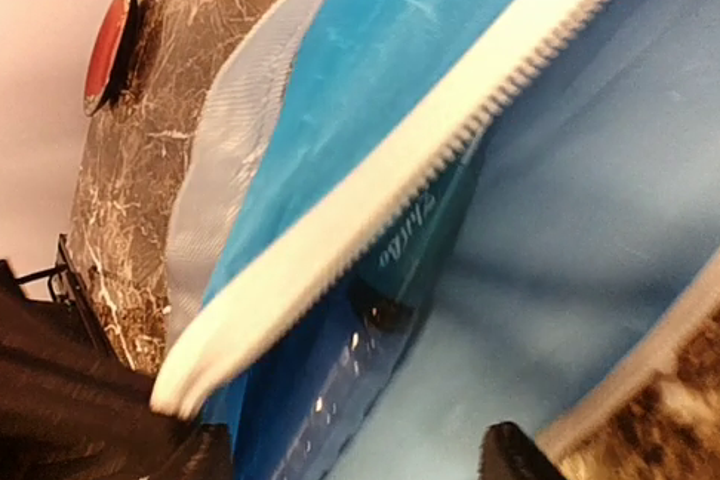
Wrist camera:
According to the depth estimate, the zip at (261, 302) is 7.9 cm from the camera.
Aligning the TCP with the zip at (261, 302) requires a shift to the left.
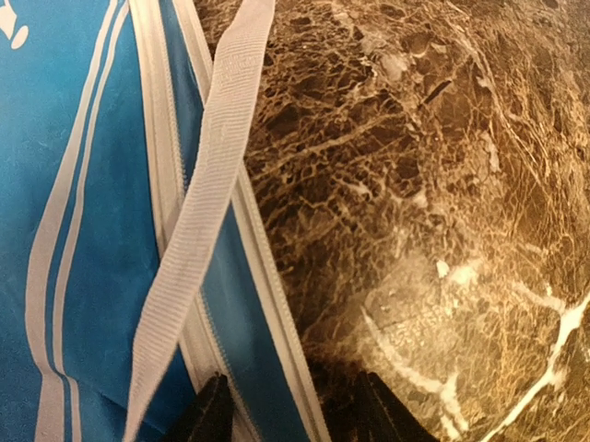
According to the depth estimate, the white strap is 9.6 cm from the camera.
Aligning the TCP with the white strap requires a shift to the left.
